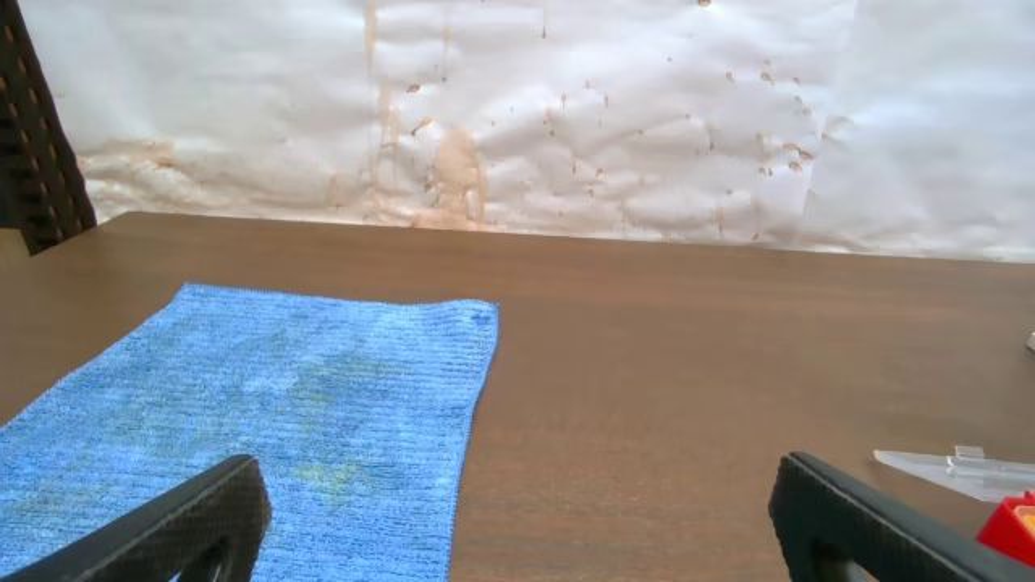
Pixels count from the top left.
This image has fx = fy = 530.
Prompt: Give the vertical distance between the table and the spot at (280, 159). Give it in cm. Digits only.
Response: 7.3

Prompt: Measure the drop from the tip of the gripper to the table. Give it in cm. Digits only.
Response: 17.0

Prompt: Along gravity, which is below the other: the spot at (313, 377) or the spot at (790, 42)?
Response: spot at (313, 377)

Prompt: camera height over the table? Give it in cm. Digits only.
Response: 24.9

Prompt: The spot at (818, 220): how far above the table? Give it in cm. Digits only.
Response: 3.6

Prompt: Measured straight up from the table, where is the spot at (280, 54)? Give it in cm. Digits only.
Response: 18.7

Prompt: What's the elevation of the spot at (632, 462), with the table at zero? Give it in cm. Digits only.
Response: 0.0

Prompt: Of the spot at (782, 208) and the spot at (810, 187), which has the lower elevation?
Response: spot at (782, 208)

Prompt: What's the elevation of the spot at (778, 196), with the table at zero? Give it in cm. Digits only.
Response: 6.2

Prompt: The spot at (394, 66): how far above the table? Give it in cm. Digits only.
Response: 17.8

